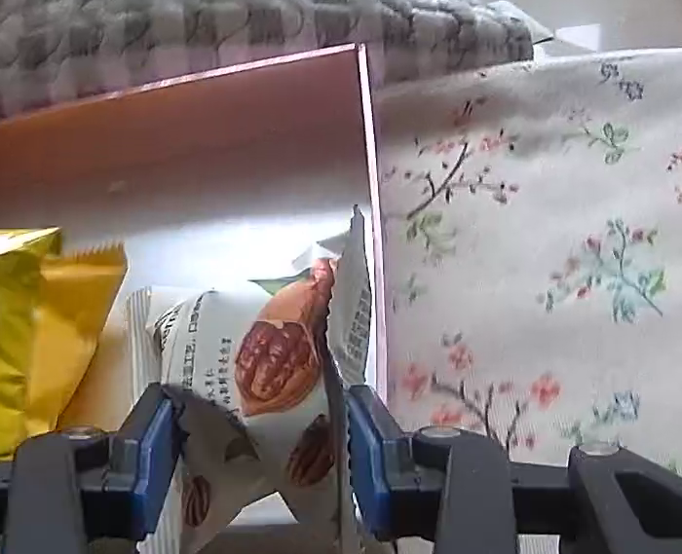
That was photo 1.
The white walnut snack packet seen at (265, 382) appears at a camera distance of 5 inches.
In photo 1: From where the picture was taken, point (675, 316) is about 10 inches away.
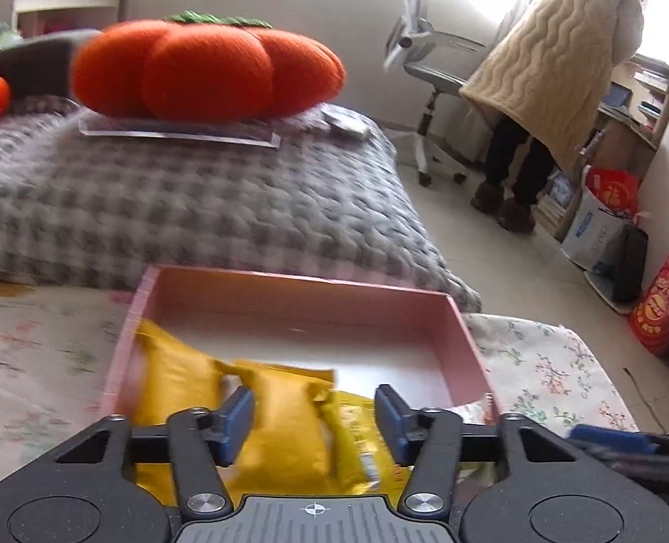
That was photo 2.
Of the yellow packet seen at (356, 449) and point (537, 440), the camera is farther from the yellow packet seen at (356, 449).
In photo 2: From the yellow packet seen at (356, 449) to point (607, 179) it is 66 inches.
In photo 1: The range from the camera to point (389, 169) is 12 inches.
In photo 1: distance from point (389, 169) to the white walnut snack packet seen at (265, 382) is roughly 8 inches
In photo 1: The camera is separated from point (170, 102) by 12 inches.
